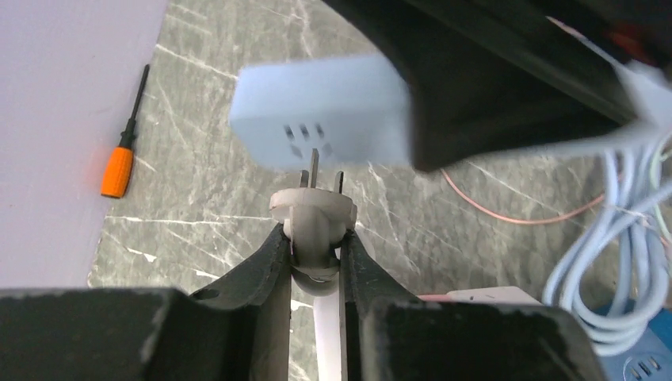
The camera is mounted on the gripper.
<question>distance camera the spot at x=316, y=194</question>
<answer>11.0 centimeters</answer>
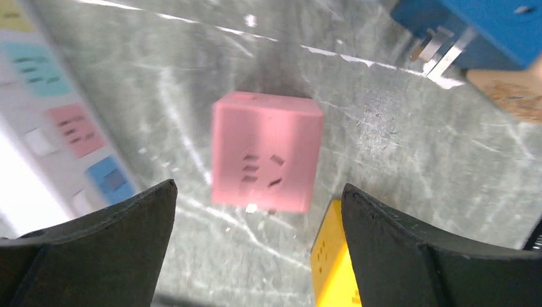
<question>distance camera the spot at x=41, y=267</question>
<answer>6.1 centimeters</answer>
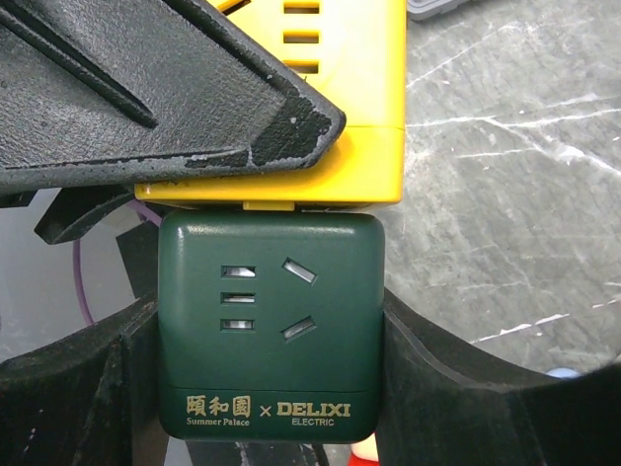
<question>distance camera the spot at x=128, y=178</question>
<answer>8.2 centimeters</answer>
